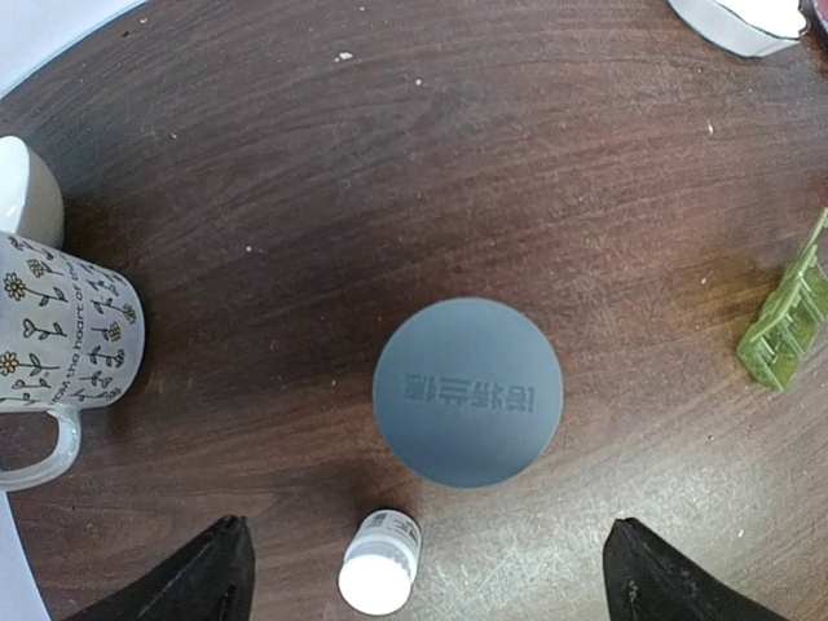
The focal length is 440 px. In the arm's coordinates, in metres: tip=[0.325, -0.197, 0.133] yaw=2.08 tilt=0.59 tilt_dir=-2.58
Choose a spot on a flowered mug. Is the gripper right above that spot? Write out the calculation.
Flowered mug: pixel (73, 333)
Where the gripper would land: (437, 466)
Offset right in the image ≈ -0.171 m
Offset up in the image ≈ 0.057 m
Image right, in the arm's axes = (cos(yaw), sin(yaw)) = (cos(2.08), sin(2.08)) = (-0.487, 0.873)
Image up, in the arm's axes = (-sin(yaw), cos(yaw)) = (-0.873, -0.487)
Move = offset right × image right + offset up × image up = -0.171 × (-0.487, 0.873) + 0.057 × (-0.873, -0.487) = (0.034, -0.177) m
Goal = tip + move = (0.325, -0.197) + (0.034, -0.177) = (0.359, -0.374) m
Distance to move = √(0.034² + (-0.177)²) = 0.180 m
Lined up (within 0.02 m)? 0.180 ≥ 0.02, so no
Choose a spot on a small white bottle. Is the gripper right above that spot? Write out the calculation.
Small white bottle: pixel (378, 575)
Where the gripper would land: (437, 466)
Offset right in the image ≈ -0.023 m
Offset up in the image ≈ -0.037 m
Image right, in the arm's axes = (cos(yaw), sin(yaw)) = (cos(2.08), sin(2.08)) = (-0.487, 0.873)
Image up, in the arm's axes = (-sin(yaw), cos(yaw)) = (-0.873, -0.487)
Move = offset right × image right + offset up × image up = -0.023 × (-0.487, 0.873) + (-0.037) × (-0.873, -0.487) = (0.044, -0.002) m
Goal = tip + move = (0.325, -0.197) + (0.044, -0.002) = (0.369, -0.199) m
Distance to move = √(0.044² + (-0.002)²) = 0.044 m
Lined up (within 0.02 m)? 0.044 ≥ 0.02, so no
